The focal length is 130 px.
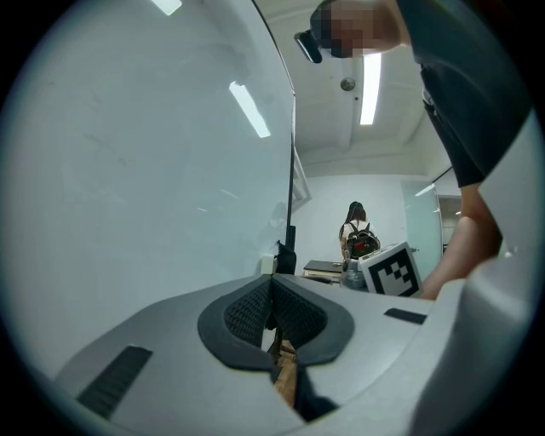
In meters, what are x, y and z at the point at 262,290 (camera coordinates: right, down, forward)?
(-0.008, 0.059, 0.092)

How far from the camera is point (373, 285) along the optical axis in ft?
0.35

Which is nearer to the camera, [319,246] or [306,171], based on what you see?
[319,246]

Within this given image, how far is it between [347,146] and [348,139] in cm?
21.2

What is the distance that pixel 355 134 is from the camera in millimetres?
2332

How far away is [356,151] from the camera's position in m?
2.51

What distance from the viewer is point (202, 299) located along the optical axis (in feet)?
0.21

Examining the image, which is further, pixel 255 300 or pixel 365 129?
pixel 365 129

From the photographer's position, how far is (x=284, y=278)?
3.91 inches

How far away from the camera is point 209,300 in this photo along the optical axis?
0.208 ft

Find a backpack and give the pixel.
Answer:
[358, 235]

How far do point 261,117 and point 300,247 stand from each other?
101.18 inches

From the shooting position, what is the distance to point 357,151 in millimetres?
2498

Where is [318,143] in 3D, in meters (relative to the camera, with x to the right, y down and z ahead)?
(1.104, -1.769, 2.782)

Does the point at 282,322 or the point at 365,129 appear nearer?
the point at 282,322

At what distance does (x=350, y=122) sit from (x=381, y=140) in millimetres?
1138

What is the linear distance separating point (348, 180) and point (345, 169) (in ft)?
1.04

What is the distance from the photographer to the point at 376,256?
11.6 cm
